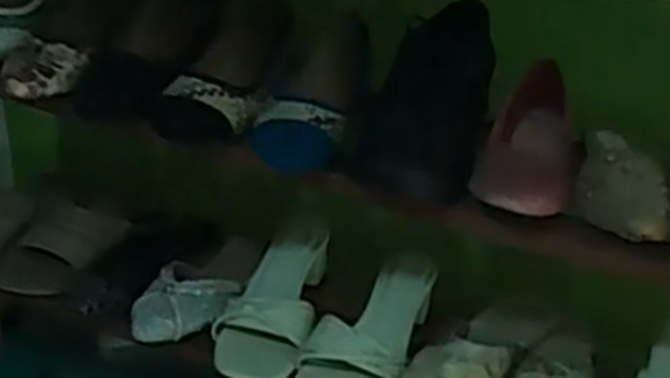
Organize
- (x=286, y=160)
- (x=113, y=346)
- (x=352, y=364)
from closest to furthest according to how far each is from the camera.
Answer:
(x=286, y=160) < (x=352, y=364) < (x=113, y=346)

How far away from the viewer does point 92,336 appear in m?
1.373

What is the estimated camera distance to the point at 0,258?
1053 millimetres

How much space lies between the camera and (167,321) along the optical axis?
99.2cm

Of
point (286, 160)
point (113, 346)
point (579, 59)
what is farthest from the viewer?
point (113, 346)

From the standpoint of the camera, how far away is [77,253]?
1.054 metres

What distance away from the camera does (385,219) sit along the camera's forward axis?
1151 mm

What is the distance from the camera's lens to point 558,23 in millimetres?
1057

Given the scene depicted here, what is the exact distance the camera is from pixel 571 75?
1.066m

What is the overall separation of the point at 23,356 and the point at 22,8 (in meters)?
0.605

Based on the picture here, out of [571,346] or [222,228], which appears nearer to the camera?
[571,346]

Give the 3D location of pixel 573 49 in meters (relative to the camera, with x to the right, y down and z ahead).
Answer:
(0.255, -0.149, 1.062)

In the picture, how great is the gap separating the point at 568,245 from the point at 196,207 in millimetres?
483

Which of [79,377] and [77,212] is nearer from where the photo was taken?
[77,212]

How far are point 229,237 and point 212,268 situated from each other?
42 millimetres

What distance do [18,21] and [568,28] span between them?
55.5cm

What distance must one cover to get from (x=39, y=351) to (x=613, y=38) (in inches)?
34.61

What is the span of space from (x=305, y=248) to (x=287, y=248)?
0.064 feet

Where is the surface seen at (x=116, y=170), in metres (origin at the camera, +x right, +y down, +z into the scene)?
(-0.259, -0.022, 1.187)

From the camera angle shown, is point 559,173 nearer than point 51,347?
Yes

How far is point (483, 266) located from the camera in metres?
1.226

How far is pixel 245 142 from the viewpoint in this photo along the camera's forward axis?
83.7cm

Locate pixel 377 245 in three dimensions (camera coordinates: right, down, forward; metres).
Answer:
(0.049, 0.065, 1.146)
